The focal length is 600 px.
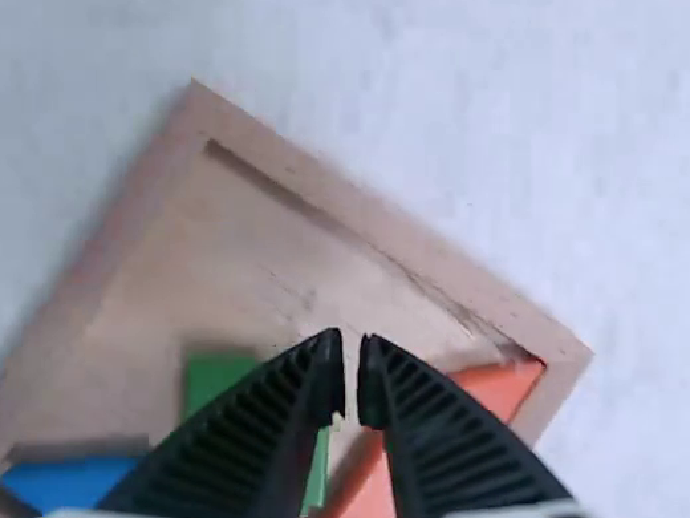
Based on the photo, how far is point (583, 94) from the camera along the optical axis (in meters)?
0.154

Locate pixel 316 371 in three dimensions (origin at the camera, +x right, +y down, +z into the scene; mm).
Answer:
(-5, 21, 111)

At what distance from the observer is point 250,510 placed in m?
0.081

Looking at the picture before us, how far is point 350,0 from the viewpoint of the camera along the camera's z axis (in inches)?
5.67

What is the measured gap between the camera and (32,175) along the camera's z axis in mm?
141

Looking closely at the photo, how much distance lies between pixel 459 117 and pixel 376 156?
0.077ft

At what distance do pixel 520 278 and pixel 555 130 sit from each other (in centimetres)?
3.9

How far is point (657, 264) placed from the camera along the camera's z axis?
0.161m

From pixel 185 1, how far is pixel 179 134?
0.031 m

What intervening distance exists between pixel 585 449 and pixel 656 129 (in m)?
0.090

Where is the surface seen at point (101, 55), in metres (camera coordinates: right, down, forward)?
(-0.055, -0.046, 0.139)

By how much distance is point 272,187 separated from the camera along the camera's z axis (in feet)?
0.470

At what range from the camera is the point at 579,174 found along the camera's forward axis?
0.511 ft

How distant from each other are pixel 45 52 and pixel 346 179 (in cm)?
7.3

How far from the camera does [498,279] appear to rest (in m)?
0.156

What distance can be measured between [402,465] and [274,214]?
76mm

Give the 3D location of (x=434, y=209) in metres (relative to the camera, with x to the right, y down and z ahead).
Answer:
(0.023, -0.013, 0.152)

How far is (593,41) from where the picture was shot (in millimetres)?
152
